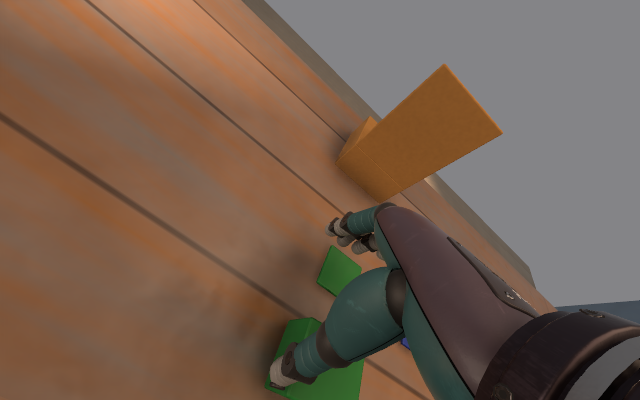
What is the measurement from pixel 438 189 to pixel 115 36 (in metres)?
2.752

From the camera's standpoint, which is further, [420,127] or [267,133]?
[267,133]

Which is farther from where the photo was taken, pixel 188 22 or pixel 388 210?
pixel 188 22

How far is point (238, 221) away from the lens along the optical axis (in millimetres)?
219

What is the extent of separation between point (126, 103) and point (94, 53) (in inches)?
2.31

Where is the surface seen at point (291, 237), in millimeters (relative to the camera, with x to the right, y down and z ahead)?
(-31, 41, 245)

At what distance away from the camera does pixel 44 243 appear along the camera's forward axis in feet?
0.463

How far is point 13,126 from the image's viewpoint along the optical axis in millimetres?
157

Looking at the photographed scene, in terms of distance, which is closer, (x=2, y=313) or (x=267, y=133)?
(x=2, y=313)

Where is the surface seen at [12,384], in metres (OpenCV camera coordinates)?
(-0.155, 0.093, 0.114)

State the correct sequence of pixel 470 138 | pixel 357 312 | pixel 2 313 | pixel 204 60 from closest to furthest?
1. pixel 357 312
2. pixel 2 313
3. pixel 470 138
4. pixel 204 60

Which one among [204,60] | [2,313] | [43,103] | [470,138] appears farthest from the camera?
[204,60]

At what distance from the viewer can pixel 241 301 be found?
0.190 meters

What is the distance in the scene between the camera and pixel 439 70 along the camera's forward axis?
0.224 meters

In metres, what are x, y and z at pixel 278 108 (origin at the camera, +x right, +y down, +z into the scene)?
(-0.060, -0.133, 0.328)

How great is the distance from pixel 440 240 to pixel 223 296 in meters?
0.168

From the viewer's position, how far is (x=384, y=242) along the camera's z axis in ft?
0.367

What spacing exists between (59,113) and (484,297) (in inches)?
11.46

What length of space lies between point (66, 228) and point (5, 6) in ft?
0.671

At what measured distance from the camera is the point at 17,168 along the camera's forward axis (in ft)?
0.489

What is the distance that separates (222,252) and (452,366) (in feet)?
0.601

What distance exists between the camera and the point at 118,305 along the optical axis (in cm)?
14.8

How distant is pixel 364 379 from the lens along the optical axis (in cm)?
22.1
